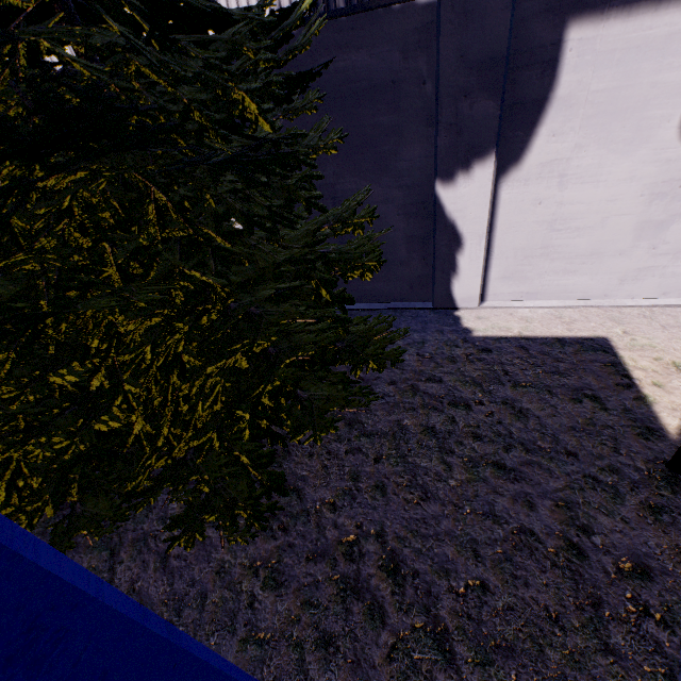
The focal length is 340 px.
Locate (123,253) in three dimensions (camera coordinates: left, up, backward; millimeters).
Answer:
(2057, 824, -3234)

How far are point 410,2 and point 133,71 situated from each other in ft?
14.3

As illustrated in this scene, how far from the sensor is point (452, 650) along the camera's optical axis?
315cm

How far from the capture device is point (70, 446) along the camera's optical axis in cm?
379

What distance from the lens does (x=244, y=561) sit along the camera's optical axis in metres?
4.03

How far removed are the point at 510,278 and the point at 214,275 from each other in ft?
19.5

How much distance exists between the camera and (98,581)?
1.02 meters

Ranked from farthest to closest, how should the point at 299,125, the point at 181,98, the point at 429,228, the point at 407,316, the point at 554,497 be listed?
1. the point at 407,316
2. the point at 429,228
3. the point at 299,125
4. the point at 554,497
5. the point at 181,98

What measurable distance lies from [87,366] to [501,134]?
24.1 feet

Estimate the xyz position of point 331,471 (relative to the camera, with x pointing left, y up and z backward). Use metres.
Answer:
(0.13, -1.85, -4.78)

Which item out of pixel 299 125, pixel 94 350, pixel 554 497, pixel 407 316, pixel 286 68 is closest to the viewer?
pixel 94 350

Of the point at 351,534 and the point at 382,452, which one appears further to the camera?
the point at 382,452

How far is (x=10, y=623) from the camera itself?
0.77 m

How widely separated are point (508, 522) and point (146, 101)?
559 cm

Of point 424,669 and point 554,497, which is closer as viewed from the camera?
point 424,669

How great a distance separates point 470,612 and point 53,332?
197 inches

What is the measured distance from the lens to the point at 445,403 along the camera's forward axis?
5.43 m

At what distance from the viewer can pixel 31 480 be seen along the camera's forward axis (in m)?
4.35

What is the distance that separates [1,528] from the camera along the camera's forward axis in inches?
30.6

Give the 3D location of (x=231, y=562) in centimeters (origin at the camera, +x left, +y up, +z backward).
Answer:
(129, -263, -404)

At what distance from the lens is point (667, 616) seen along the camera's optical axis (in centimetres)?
312

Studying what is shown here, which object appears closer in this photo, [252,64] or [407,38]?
[252,64]

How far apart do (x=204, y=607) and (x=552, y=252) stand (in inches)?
303
